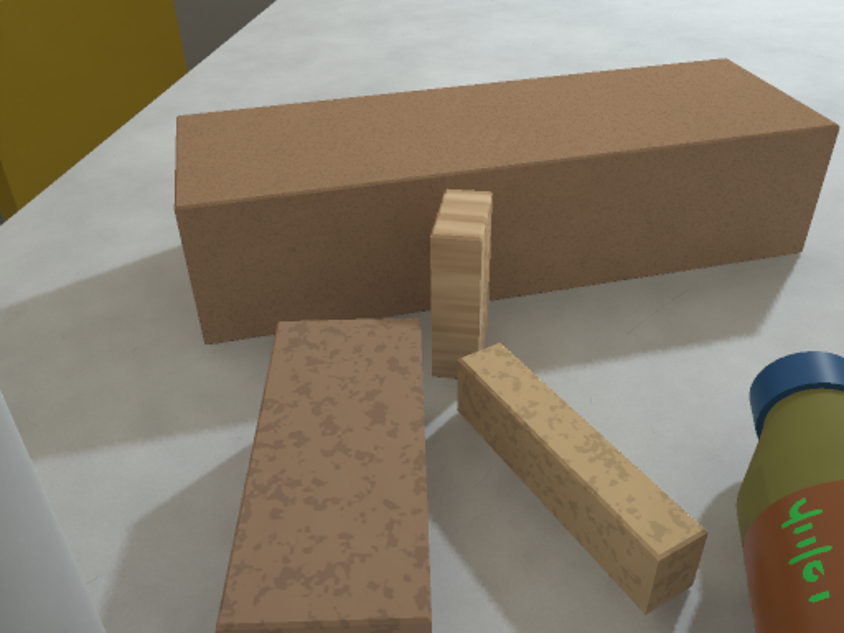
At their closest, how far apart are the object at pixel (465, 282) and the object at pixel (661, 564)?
About 0.008 m.
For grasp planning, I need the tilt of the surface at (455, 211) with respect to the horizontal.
About 0 degrees.
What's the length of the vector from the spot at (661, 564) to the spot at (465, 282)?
About 0.099 m.
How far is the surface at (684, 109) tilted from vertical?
About 90 degrees.
